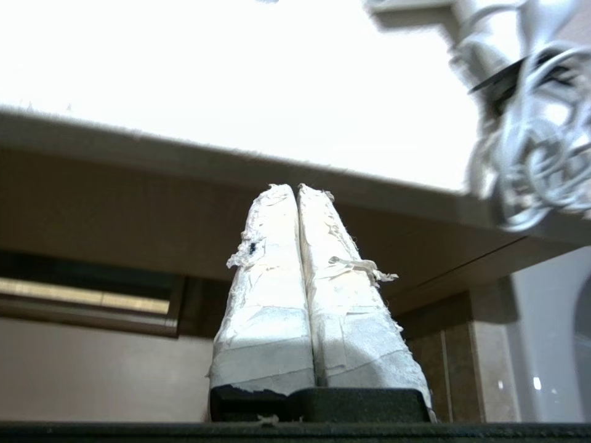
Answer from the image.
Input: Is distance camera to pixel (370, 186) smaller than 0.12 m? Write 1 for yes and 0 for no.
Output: 0
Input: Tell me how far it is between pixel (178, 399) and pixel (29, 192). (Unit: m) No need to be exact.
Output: 0.47 m
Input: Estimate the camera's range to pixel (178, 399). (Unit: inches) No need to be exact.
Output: 25 in
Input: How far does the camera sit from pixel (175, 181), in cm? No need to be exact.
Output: 27 cm
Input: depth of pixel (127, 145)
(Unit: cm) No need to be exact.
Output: 21 cm
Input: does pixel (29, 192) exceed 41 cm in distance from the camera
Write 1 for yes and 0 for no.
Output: 0
